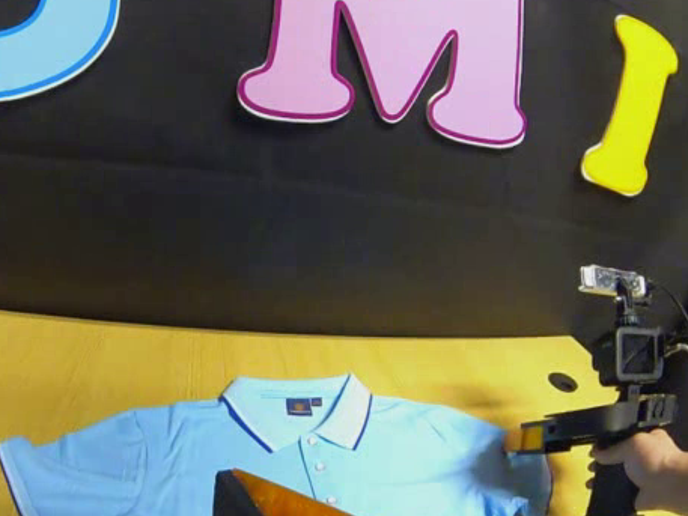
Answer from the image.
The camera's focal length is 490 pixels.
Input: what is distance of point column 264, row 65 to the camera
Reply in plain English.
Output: Point column 264, row 65 is at a depth of 0.411 m.
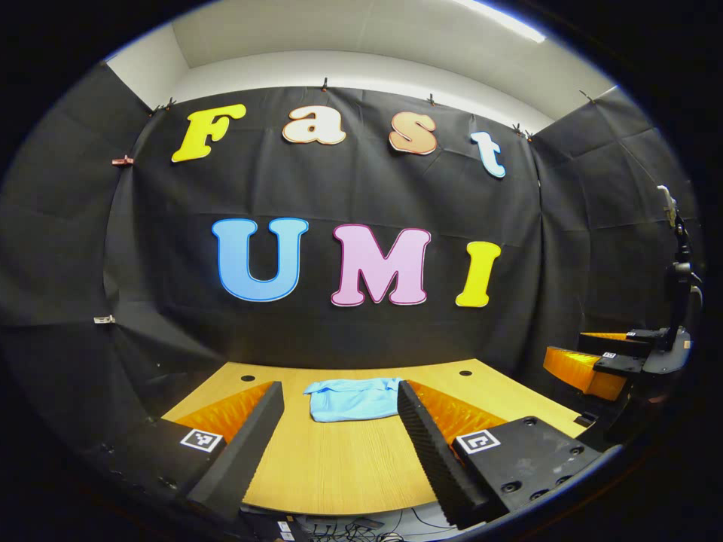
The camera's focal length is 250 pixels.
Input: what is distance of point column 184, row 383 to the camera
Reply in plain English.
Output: Point column 184, row 383 is at a depth of 0.646 m.
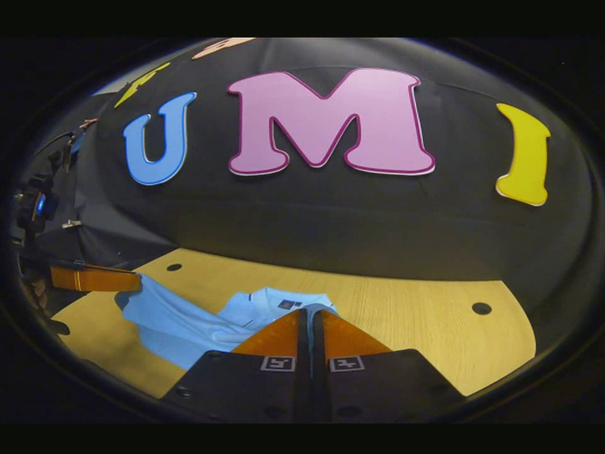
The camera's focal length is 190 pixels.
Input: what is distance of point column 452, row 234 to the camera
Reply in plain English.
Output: Point column 452, row 234 is at a depth of 0.316 m.
